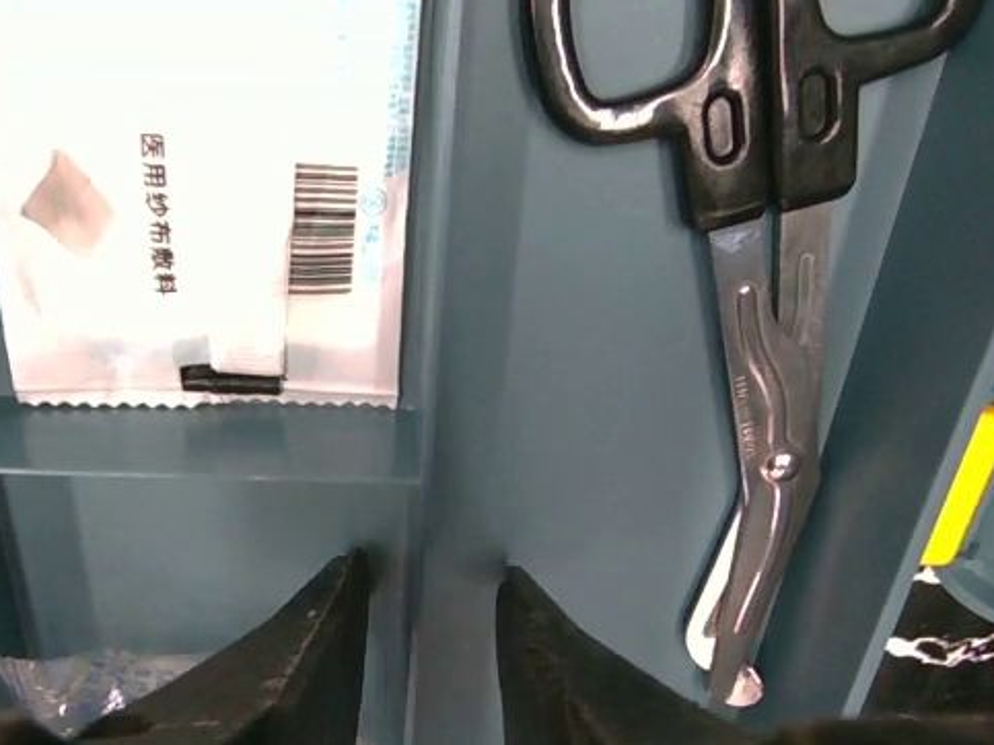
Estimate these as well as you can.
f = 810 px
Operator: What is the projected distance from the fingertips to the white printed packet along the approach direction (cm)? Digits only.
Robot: 2.2
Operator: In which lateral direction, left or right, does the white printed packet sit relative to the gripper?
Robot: left
